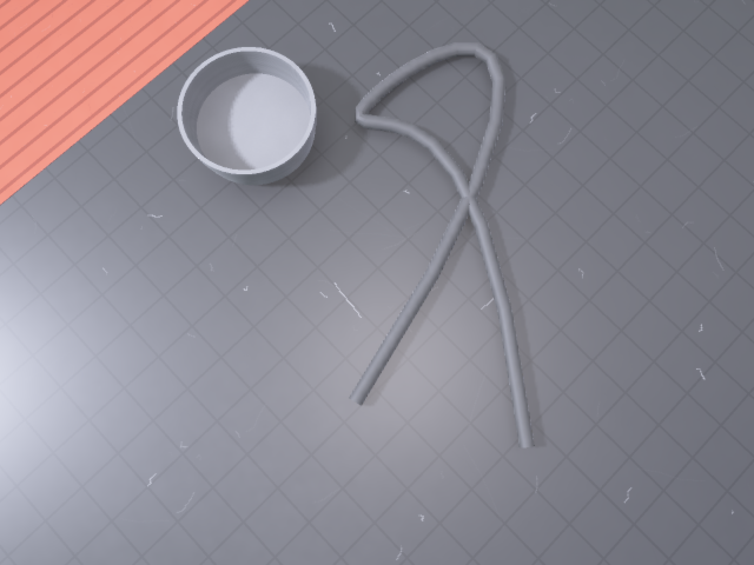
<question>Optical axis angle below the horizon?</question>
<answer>79°</answer>
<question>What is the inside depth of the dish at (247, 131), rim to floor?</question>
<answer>0.7in</answer>
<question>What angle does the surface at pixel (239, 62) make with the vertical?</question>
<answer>6°</answer>
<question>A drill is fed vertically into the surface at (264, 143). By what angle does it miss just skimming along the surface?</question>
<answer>90°</answer>
